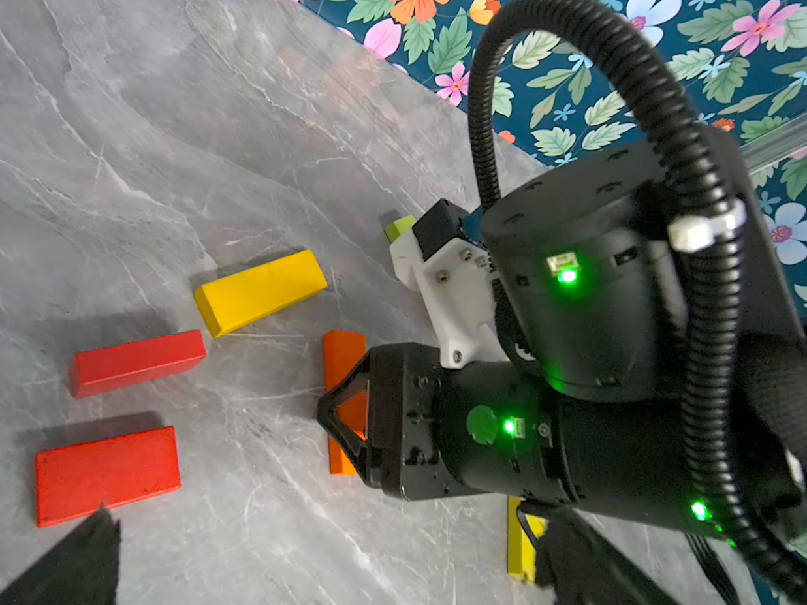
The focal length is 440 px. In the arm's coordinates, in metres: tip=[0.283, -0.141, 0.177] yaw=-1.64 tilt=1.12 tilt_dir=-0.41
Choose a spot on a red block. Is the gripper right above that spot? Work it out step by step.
Red block: at (120, 470)
Going straight down, the gripper lands at: (146, 552)
Error right in the image ≈ -0.022 m
Error up in the image ≈ 0.032 m
Image right, in the arm's axes = (cos(yaw), sin(yaw)) = (cos(-1.64), sin(-1.64)) = (-0.069, -0.998)
Image up, in the arm's axes = (-sin(yaw), cos(yaw)) = (0.998, -0.069)
Move = error right × image right + error up × image up = -0.022 × (-0.069, -0.998) + 0.032 × (0.998, -0.069) = (0.033, 0.020) m
Target = tip + move = (0.283, -0.141) + (0.033, 0.020) = (0.316, -0.121) m
Length of the move = √(0.033² + 0.020²) = 0.039 m
Lined up (within 0.02 m)? 0.039 ≥ 0.02, so no
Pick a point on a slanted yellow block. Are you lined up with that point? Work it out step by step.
Slanted yellow block: at (520, 554)
Going straight down, the gripper lands at: (146, 552)
Error right in the image ≈ 0.268 m
Error up in the image ≈ 0.000 m
Image right, in the arm's axes = (cos(yaw), sin(yaw)) = (cos(-1.64), sin(-1.64)) = (-0.069, -0.998)
Image up, in the arm's axes = (-sin(yaw), cos(yaw)) = (0.998, -0.069)
Move = error right × image right + error up × image up = 0.268 × (-0.069, -0.998) + 0.000 × (0.998, -0.069) = (-0.018, -0.267) m
Target = tip + move = (0.283, -0.141) + (-0.018, -0.267) = (0.265, -0.408) m
Length of the move = √((-0.018)² + (-0.267)²) = 0.268 m
Lined up (within 0.02 m)? 0.268 ≥ 0.02, so no
